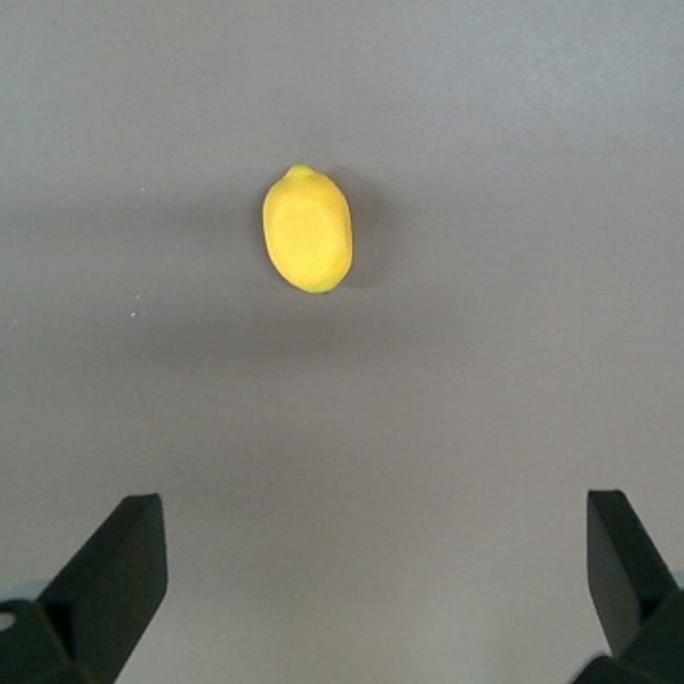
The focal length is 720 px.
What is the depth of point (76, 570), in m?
0.119
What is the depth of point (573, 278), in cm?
54.7
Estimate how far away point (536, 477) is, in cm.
57.7
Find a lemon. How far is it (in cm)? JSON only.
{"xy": [304, 208], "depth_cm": 48.7}
